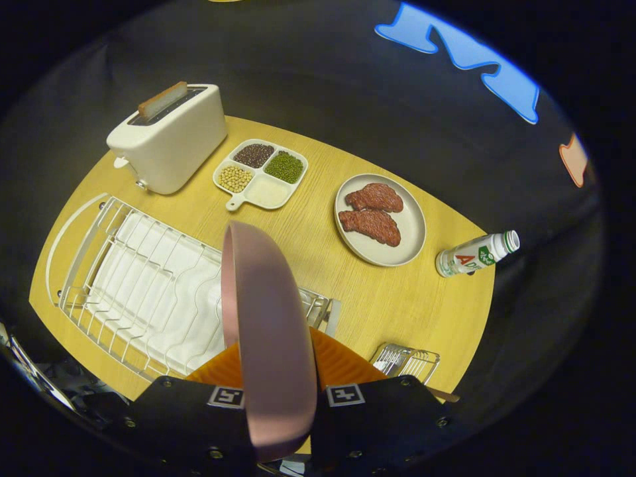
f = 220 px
Input: Tell me which of the plate at (265, 331) and the basket at (408, 361) is more distant from the lens. Answer in a sentence.
Output: Given the plate at (265, 331) and the basket at (408, 361), the farther one from the lens is the basket.
Input: Which is farther from the spot the photo was taken from, the dish rack at (136, 291) or the surface at (186, 167)? Answer in a sentence.
Output: Measured from the camera, the farther of the dish rack at (136, 291) and the surface at (186, 167) is the surface at (186, 167).
Input: Distance of the surface at (404, 350) from the lens (mm)? Answer in a sentence.
Output: The range from the camera to the surface at (404, 350) is 297 millimeters.
Input: Say the depth of the surface at (107, 270). I need it in mm. Answer in a sentence.
Output: The camera is separated from the surface at (107, 270) by 248 millimeters.
Input: Does the camera see the surface at (343, 367) from a shorter distance than the surface at (216, 297)?
Output: Yep
Input: the depth at the surface at (104, 248) (mm)? Answer in a sentence.
Output: Measured from the camera, the surface at (104, 248) is 256 millimeters away.
Input: Give me the range from the camera to the surface at (289, 348). I need it in mm. Tell me briefly.
Output: The depth of the surface at (289, 348) is 74 millimeters.
Input: So how far is the basket at (408, 361) from the dish rack at (136, 291) (mm)? Reply in plain English.
Output: Straight-line distance, the basket at (408, 361) to the dish rack at (136, 291): 452 millimeters.
